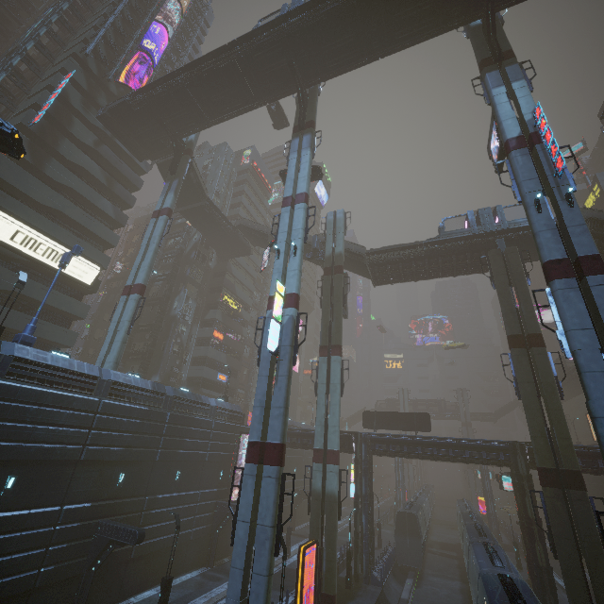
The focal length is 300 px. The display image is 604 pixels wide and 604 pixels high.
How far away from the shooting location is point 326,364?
92.9 ft

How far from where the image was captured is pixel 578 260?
14281mm

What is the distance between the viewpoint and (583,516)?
698 inches

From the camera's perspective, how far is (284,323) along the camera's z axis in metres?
19.1

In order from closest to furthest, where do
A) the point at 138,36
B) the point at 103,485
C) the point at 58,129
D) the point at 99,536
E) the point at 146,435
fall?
the point at 99,536
the point at 103,485
the point at 146,435
the point at 58,129
the point at 138,36

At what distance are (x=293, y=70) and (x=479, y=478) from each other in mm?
69333

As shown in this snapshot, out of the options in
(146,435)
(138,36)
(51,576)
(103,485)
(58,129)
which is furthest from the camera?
(138,36)

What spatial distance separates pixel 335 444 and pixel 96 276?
29.2m

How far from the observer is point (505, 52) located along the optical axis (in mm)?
21984

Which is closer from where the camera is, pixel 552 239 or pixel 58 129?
pixel 552 239

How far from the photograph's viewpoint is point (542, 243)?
15234 mm

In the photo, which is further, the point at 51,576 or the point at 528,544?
the point at 528,544

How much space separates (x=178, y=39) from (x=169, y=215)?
39.0 metres

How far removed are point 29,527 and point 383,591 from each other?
26.7 metres

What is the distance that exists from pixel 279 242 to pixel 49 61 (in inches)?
1576

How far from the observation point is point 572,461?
746 inches

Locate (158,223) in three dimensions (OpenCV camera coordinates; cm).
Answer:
(-1448, -793, 3038)

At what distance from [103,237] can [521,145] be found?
126ft

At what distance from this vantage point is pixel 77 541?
1806cm

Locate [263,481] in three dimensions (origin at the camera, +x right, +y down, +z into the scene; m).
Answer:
(-1.95, 9.16, 15.39)

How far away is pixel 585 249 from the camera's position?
14320 millimetres

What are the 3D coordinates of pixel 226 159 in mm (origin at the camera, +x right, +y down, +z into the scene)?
(-14107, -26882, 56781)

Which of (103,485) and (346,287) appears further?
(346,287)
